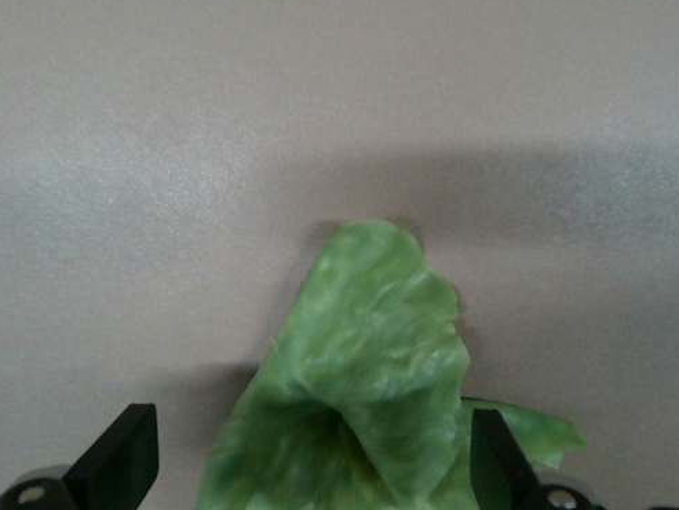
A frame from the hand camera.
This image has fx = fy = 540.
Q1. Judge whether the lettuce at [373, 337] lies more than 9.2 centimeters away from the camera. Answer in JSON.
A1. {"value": true}

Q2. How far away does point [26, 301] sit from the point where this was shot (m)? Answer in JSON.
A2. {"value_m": 0.187}

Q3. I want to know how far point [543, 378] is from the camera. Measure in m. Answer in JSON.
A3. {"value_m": 0.187}

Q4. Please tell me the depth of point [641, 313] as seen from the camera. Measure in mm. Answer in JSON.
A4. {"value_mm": 183}

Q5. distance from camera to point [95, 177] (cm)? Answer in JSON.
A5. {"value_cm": 18.1}

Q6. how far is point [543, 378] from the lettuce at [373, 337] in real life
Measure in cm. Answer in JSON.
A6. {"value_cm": 6.6}

